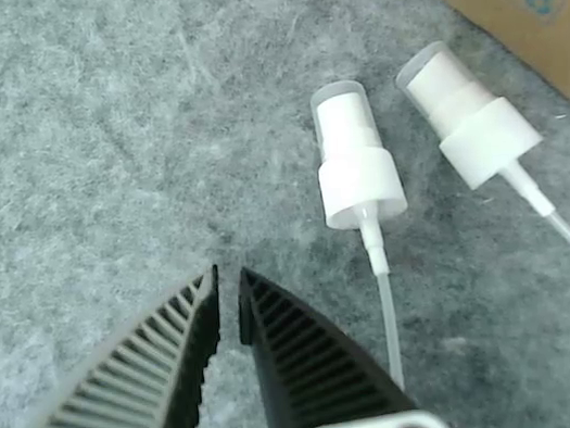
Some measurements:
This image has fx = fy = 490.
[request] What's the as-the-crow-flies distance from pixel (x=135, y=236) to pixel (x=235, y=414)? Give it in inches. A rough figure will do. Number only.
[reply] 2
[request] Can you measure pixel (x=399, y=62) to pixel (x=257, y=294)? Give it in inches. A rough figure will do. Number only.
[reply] 3
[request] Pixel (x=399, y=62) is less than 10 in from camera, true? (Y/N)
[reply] Y
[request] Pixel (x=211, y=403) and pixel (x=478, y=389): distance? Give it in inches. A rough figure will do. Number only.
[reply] 3
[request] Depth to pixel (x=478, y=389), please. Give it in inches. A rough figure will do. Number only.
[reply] 5
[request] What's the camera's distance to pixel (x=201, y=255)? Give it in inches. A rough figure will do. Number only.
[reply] 6
